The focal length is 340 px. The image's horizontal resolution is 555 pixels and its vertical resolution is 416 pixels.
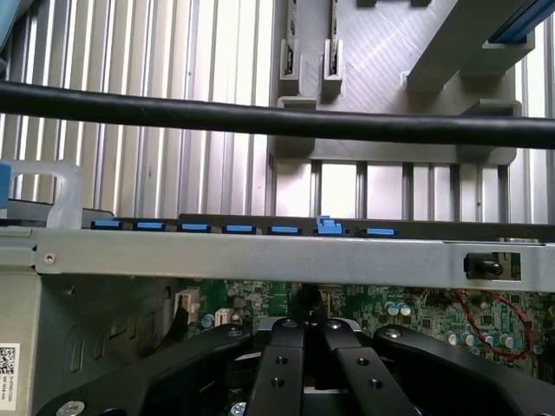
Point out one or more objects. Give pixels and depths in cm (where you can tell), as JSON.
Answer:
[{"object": "gpu", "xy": [305, 303]}, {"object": "black cable", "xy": [261, 117]}, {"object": "green motherboard", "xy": [416, 307], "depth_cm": 26.4}]

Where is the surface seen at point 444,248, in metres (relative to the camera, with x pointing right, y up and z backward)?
(0.060, -0.013, -0.121)

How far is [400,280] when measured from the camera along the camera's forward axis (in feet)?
0.399

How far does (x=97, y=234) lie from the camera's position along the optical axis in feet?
0.427

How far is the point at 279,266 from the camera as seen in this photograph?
0.124 m

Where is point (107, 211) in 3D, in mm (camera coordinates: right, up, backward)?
(-149, 0, -298)

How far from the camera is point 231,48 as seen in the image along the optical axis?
312 mm

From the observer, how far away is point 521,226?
10.50 inches

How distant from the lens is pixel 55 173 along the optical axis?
0.169m

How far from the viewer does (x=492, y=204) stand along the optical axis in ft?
0.942

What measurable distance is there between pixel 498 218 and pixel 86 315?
1.011 ft

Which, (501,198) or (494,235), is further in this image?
(501,198)

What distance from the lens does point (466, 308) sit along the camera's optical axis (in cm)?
25.9

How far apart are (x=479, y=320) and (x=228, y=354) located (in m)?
0.237

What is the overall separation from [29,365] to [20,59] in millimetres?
320

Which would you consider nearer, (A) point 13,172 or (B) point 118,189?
(A) point 13,172

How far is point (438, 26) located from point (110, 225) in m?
0.309

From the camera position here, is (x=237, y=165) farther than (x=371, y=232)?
Yes
